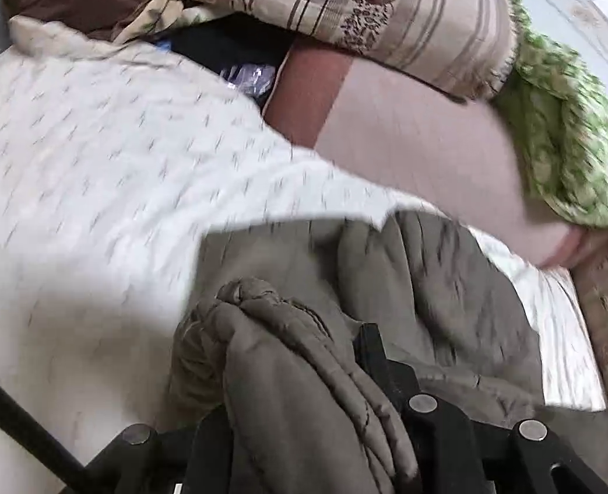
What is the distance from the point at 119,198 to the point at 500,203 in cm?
67.2

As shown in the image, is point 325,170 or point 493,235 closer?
point 325,170

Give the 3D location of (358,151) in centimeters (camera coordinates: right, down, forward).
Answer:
(9.5, -16.7, 61.1)

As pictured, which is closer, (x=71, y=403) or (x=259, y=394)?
(x=259, y=394)

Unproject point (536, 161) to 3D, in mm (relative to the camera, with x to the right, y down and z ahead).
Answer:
(457, -171, 591)

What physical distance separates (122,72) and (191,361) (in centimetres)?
53.9

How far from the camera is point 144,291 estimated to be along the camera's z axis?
333 millimetres

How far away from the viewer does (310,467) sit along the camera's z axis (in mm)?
65

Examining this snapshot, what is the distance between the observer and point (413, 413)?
8.0 cm

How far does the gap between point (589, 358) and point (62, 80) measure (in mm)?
1160

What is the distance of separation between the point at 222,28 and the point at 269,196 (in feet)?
1.157

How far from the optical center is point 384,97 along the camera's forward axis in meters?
0.568

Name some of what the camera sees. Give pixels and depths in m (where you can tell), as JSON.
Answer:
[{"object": "white patterned bedsheet", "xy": [44, 178], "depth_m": 0.348}, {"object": "olive quilted jacket", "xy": [428, 294]}]

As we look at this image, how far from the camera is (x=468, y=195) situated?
2.111 feet

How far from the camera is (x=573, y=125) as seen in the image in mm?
498

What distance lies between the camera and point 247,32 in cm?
57.7

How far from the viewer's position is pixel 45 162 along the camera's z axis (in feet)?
1.182

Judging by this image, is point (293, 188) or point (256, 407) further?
point (293, 188)
